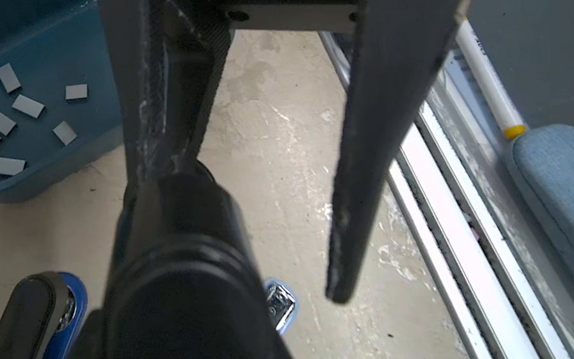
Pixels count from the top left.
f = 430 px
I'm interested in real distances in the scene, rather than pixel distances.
[request] how far is it the point at [412, 295] to the point at [42, 339]
Round it. Say it as you would aloud.
[reply] Twenty-five centimetres.
[request] Which one is deeper in the image, the point at [412, 295] or the point at [158, 173]?
[reply] The point at [412, 295].
[request] What's the camera-distance offset of the point at [81, 311] beyond the point at [42, 339]? Round it. Say it as you would aloud.
[reply] Five centimetres.
[request] how far apart the point at [81, 311] and the point at [529, 252]
Round it. Say it as you would aloud.
[reply] Thirty-two centimetres.
[request] How far does the point at [529, 252] lie from the point of view of this shot? Round it. Say it as you would aloud.
[reply] Thirty-eight centimetres.
[request] What's the camera's distance to the point at [484, 224]? Round it. Say it as you would aloud.
[reply] Thirty-nine centimetres.
